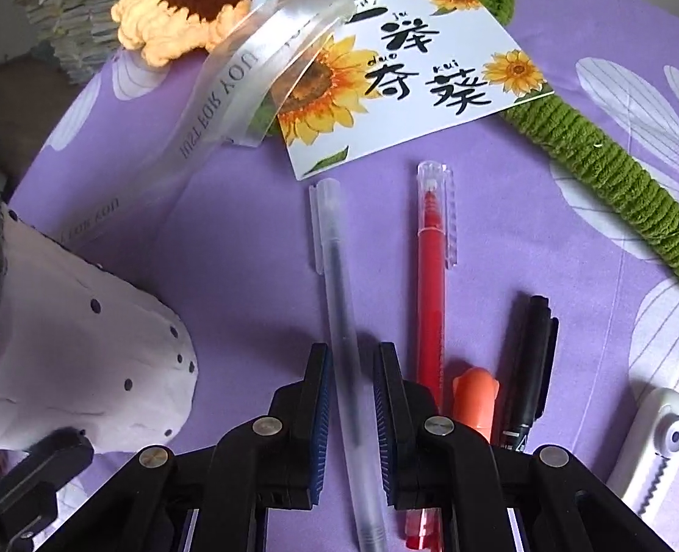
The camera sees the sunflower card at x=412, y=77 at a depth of 13.3 centimeters.
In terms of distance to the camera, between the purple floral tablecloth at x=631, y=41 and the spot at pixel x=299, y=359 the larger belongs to the purple floral tablecloth at x=631, y=41.
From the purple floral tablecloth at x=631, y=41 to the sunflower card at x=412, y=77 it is 18.4 centimeters.
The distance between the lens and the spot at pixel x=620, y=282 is 11.9 centimeters.
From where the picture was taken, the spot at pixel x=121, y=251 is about 16.6 centimeters away.
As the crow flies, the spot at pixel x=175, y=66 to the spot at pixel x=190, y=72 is 2.1 centimeters.
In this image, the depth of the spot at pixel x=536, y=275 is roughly 12.7 centimeters.
